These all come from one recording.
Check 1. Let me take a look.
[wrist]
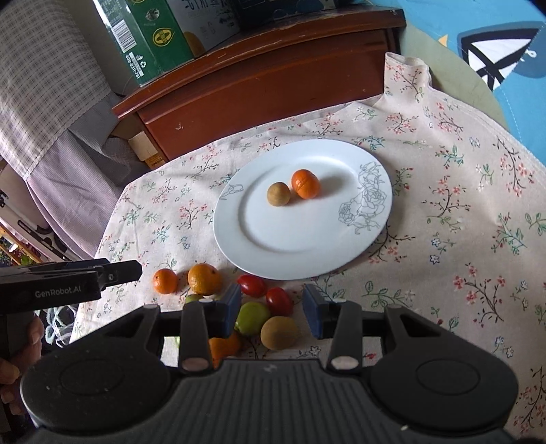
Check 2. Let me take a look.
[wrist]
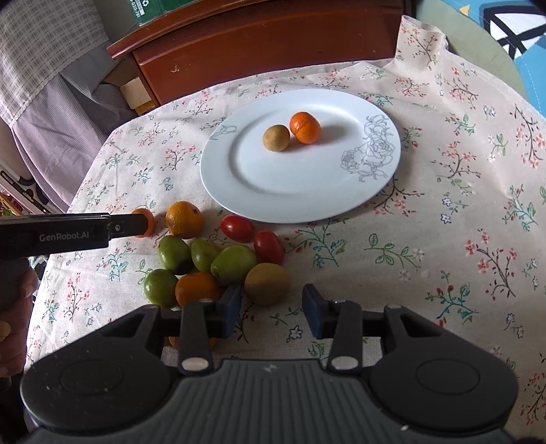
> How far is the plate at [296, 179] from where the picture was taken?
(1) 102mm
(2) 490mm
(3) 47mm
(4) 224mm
(4)
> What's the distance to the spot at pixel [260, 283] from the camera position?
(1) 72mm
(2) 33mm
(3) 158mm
(3)
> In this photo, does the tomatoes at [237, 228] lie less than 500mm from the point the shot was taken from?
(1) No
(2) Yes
(2)
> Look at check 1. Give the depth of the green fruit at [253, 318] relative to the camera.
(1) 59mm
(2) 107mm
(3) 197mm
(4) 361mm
(3)
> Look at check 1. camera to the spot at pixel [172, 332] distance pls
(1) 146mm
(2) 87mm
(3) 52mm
(2)
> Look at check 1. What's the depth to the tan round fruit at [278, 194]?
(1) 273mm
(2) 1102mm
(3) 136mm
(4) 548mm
(1)
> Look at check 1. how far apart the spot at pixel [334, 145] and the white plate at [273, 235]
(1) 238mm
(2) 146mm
(2)
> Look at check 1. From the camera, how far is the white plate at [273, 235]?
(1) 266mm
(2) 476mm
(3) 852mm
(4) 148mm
(1)
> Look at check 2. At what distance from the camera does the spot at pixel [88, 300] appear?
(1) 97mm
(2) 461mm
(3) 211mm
(3)
